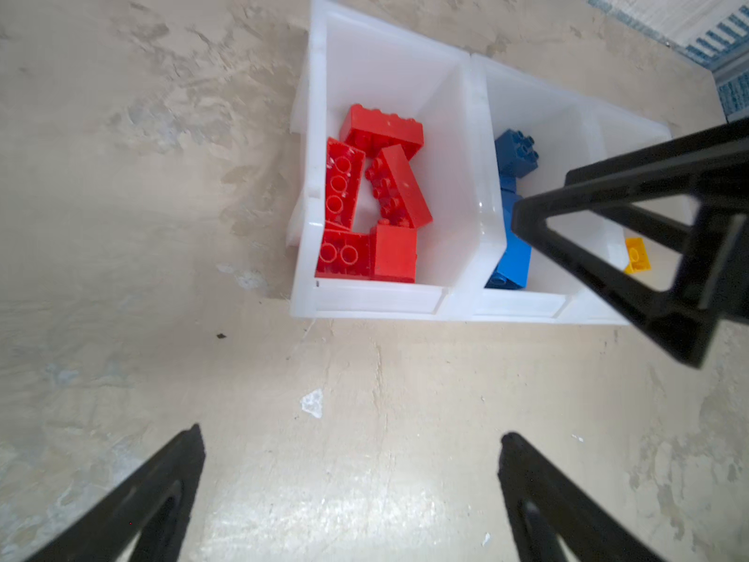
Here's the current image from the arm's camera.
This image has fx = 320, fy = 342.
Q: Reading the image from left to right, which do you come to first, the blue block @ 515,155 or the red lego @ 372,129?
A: the red lego
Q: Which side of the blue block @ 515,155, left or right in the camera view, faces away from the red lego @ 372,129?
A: right
